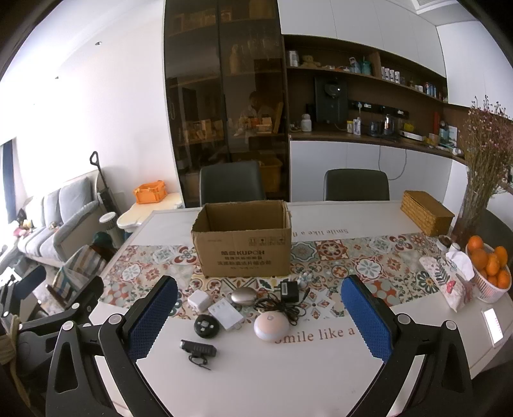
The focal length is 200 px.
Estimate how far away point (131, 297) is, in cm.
44.3
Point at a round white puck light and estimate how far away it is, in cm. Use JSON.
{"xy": [270, 327], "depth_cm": 34.7}
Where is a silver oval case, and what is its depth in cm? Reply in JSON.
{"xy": [244, 296], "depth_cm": 42.9}
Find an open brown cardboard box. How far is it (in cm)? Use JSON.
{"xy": [243, 250], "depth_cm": 46.2}
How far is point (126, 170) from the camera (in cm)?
172.7
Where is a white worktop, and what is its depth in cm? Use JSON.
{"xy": [289, 378], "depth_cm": 27.2}
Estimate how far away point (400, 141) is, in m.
1.15
